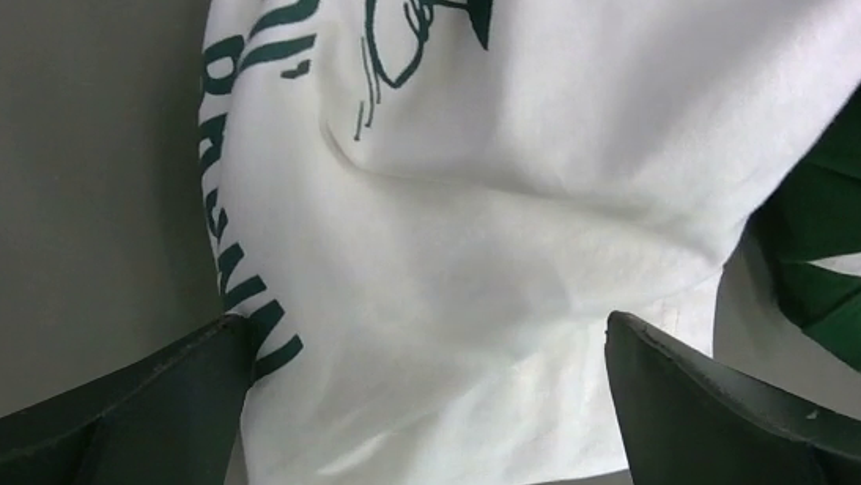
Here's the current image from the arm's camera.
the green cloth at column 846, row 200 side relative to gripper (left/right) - Right.
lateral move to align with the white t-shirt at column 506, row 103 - 2 centimeters right.
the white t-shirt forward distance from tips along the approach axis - 4 centimeters.
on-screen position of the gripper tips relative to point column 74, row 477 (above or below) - Above.
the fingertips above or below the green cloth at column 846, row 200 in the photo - Below.
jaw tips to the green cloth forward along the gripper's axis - 7 centimeters.
